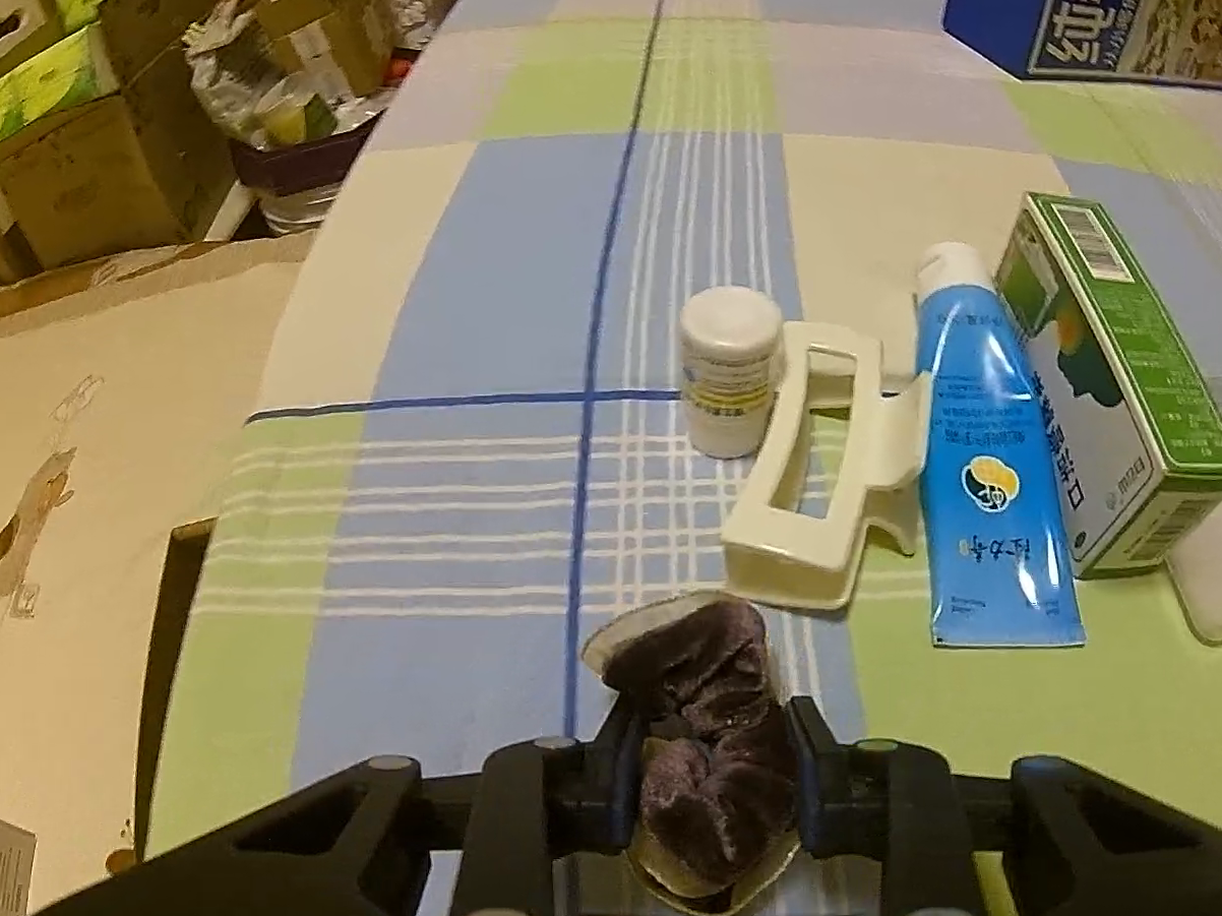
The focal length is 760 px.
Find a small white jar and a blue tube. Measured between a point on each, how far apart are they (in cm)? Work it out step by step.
Small white jar: pixel (729, 329), depth ≈ 19.7 cm
Blue tube: pixel (994, 536), depth ≈ 20.9 cm
Gap across the image ≈ 9.4 cm
Depth gap = 20.9 - 19.7 = 1.2 cm
Distance = sqrt(gap across the image^2 + depth gap^2) = sqrt(9.4^2 + 1.2^2) = 9.5 cm
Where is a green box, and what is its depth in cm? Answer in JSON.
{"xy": [1142, 443], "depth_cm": 17.0}
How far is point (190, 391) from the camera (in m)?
0.61
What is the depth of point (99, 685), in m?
0.44
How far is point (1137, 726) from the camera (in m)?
0.18
